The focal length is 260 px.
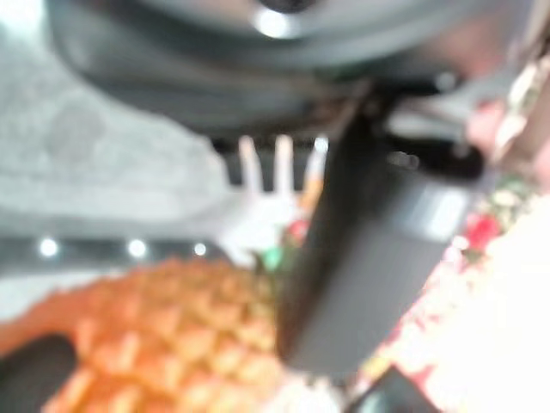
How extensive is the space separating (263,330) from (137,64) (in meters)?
0.115

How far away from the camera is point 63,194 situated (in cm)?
46.8

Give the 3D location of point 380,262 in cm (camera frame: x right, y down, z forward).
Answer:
(2.2, 1.1, 6.1)

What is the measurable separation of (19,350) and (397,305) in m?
0.127

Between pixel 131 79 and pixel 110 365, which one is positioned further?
pixel 110 365

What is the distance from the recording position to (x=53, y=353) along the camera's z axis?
3.68 inches

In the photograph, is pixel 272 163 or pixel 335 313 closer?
pixel 335 313

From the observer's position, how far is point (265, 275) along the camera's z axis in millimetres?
142

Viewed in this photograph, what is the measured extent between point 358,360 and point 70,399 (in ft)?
0.361

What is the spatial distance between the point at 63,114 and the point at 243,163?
426mm

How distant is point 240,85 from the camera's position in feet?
0.164

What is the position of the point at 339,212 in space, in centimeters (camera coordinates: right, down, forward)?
(1.3, -0.1, 6.3)

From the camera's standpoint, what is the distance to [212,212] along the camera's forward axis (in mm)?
731

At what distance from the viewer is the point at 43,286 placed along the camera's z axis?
46.7 cm

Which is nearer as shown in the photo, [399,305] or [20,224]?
[399,305]

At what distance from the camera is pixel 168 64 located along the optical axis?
44 millimetres

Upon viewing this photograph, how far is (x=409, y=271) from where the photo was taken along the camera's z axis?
0.203 feet
